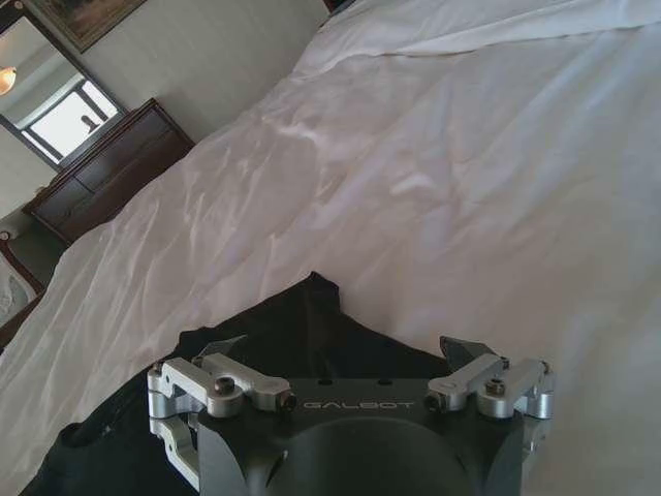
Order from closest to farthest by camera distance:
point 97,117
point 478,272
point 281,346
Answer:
point 478,272 → point 281,346 → point 97,117

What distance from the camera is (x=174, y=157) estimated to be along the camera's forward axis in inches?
111.69

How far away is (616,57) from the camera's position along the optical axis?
0.336 metres

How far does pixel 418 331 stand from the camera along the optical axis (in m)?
0.270

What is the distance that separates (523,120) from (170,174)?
124.3cm

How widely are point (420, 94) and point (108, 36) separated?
125.25 inches

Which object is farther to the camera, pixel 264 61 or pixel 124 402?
pixel 264 61

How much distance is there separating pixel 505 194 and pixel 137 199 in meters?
1.315

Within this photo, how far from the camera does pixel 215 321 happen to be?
1.411 feet

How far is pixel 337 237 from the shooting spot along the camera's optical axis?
41.3 centimetres

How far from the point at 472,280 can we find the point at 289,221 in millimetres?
271

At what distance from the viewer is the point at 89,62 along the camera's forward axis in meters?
2.891

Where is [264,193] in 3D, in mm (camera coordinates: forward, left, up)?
(617, 93, 87)

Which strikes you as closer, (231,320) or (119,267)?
(231,320)

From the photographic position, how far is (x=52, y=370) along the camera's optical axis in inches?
25.08

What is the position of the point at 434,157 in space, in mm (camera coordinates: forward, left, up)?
(405, -108, 94)

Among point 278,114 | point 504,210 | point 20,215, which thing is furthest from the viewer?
point 20,215

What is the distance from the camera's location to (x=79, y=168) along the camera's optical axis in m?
2.663

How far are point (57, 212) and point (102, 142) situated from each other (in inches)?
22.57

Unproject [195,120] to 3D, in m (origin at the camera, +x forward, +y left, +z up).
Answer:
(3.259, 1.053, 1.058)

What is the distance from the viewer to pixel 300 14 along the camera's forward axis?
3.250 meters

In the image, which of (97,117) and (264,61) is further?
(264,61)

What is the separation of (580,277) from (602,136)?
125 millimetres
